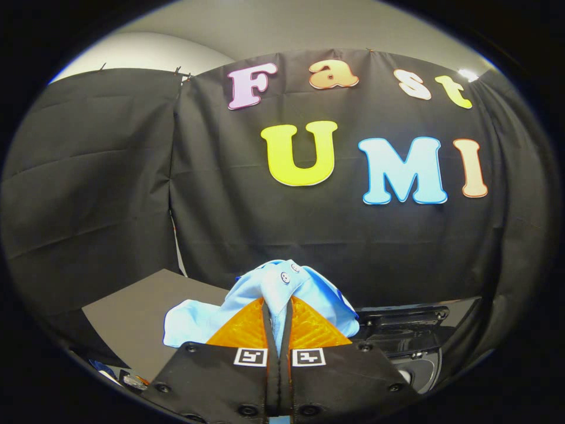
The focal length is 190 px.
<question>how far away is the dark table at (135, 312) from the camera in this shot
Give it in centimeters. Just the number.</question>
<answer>24.9</answer>
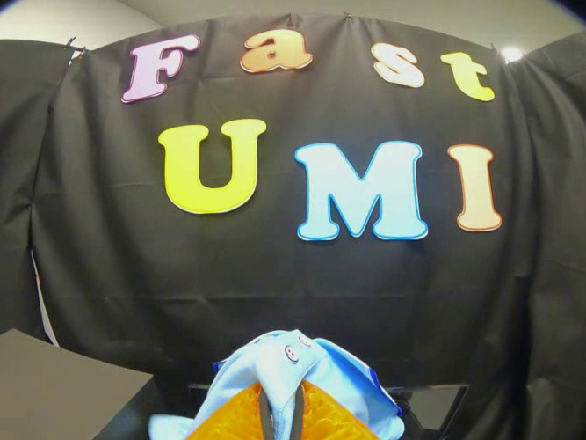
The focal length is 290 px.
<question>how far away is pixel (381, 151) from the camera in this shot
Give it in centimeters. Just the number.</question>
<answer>75.4</answer>
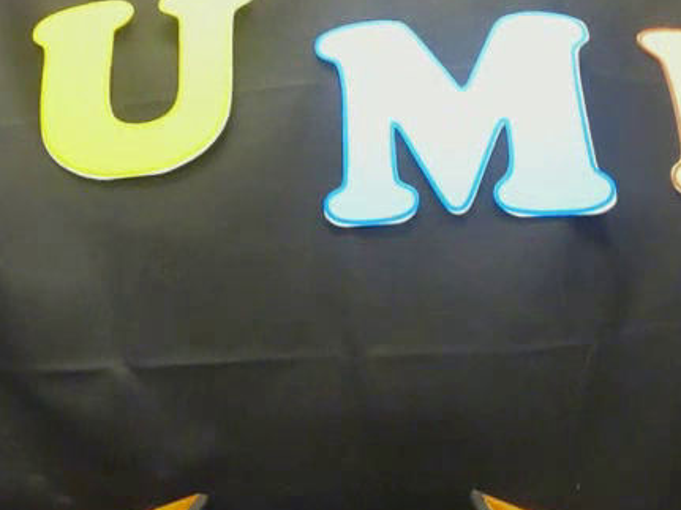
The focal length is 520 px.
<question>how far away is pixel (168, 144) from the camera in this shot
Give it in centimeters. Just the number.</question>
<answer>63.1</answer>
